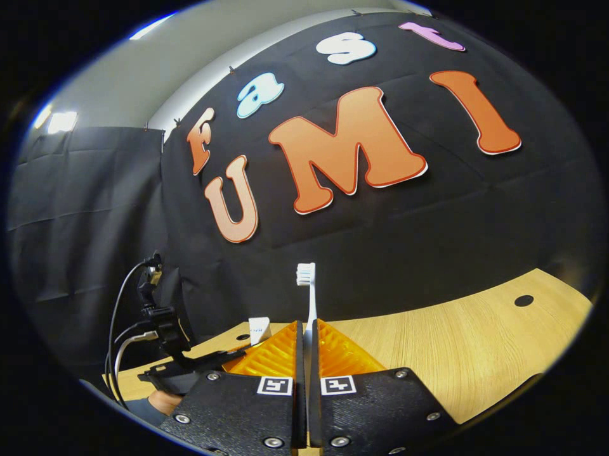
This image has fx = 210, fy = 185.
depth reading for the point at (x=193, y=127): 793mm
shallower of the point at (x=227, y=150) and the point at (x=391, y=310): the point at (x=391, y=310)
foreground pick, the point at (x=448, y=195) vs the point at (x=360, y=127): the point at (x=448, y=195)
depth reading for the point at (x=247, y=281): 690mm
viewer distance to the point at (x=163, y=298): 727mm
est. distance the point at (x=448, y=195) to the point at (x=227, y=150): 707mm
